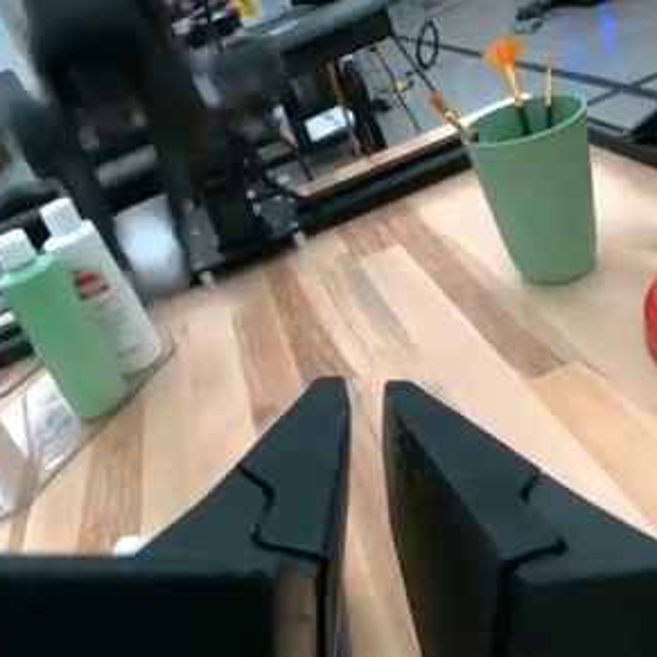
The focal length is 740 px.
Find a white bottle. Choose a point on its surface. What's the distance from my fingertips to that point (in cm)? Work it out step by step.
Where the fingertips would meet: at (373, 410), depth ≈ 10.9 cm
White bottle: at (75, 247), depth ≈ 59.9 cm
Forward = object depth - fingertip depth = 59.9 - 10.9 = 49.0 cm
Right of the fingertips ≈ -19.6 cm
Down from the fingertips ≈ -5.0 cm
Straight-line distance = sqrt(forward^2 + right^2 + down^2) = sqrt(49.0^2 + (-19.6)^2 + (-5.0)^2) = 53.0 cm
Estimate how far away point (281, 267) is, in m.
0.762
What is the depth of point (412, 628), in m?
0.340
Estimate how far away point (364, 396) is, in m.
0.513
